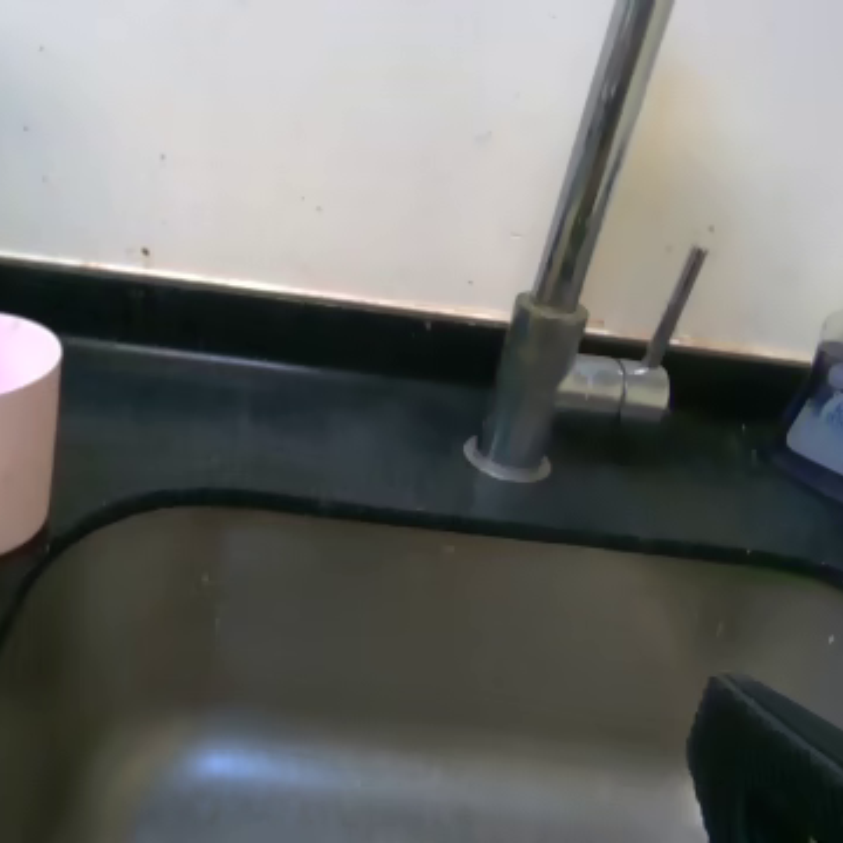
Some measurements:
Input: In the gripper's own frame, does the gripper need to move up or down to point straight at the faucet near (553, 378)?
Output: down
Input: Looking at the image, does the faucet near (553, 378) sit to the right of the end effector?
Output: yep
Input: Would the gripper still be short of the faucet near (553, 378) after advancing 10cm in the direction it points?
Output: yep
